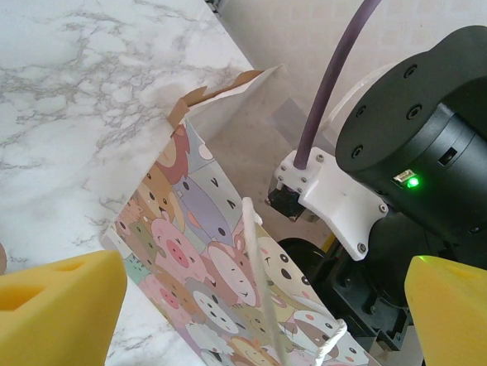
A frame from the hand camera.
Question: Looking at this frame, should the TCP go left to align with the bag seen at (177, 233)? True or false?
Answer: true

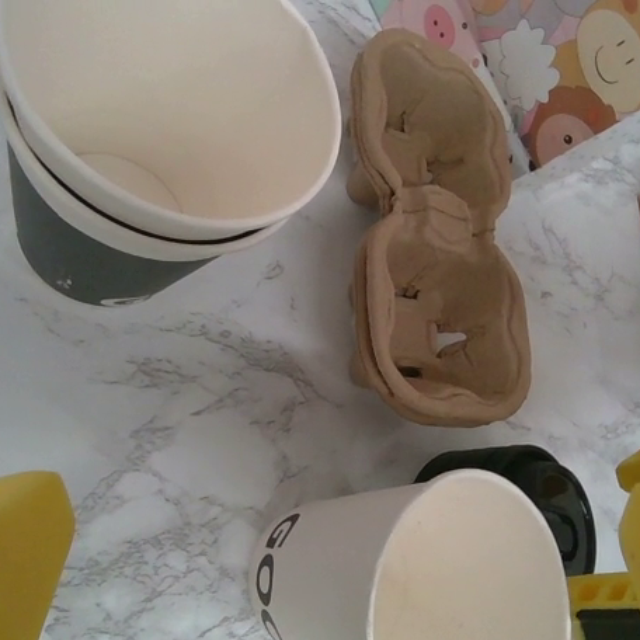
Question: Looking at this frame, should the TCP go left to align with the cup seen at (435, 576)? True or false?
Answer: false

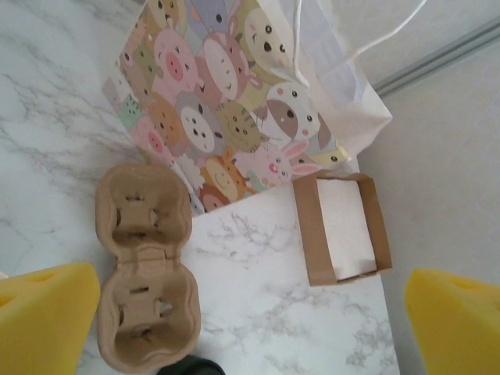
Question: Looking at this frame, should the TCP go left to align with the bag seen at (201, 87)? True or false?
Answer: true

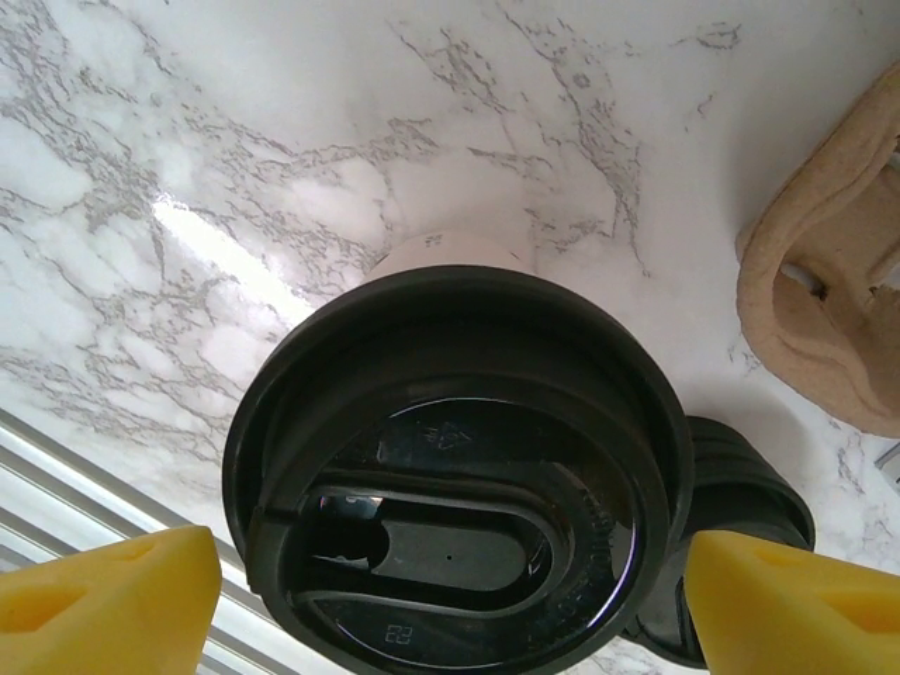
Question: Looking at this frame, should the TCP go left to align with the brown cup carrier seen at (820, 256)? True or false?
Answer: false

